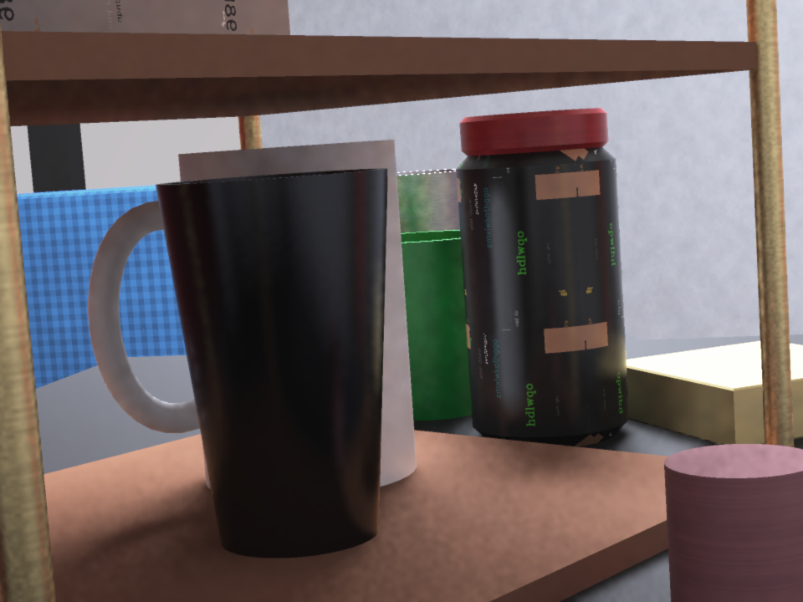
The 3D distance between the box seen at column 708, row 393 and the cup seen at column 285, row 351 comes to 216 mm.
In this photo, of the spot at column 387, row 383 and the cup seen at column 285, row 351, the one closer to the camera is the cup seen at column 285, row 351.
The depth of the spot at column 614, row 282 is 562 mm.
